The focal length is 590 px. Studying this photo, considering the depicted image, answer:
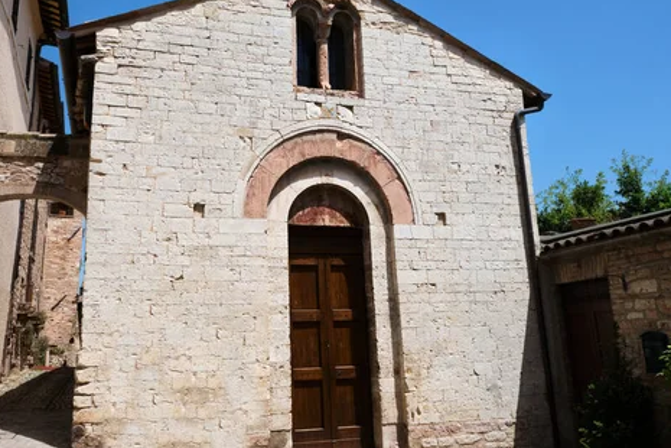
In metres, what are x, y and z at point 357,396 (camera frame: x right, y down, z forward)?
(0.28, 2.31, 8.01)

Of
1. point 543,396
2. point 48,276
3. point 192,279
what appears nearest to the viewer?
point 192,279

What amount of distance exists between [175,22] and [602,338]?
7.12 m

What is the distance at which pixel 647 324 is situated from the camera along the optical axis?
722cm

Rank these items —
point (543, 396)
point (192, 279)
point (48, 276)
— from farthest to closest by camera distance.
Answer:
point (48, 276) → point (543, 396) → point (192, 279)

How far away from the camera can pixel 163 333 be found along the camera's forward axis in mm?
6918

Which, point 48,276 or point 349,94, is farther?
point 48,276

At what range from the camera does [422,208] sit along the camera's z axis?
8.40 meters

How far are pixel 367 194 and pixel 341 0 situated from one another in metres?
2.97

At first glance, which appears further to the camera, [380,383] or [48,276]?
[48,276]

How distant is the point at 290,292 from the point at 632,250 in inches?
170

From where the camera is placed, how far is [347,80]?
8836 mm

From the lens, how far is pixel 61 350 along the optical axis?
2212 cm

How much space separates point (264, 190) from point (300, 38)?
8.63ft

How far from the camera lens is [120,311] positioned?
680 centimetres

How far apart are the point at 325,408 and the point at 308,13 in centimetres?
565

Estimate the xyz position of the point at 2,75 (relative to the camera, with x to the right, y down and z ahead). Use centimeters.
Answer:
(-599, -266, 1013)

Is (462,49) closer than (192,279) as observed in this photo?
No

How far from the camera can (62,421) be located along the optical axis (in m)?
8.23

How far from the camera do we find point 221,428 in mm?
6933

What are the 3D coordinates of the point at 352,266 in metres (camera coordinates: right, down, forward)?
(0.24, 0.59, 8.32)

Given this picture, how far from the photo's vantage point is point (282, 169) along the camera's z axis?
7.85 m

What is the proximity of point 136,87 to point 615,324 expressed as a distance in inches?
268
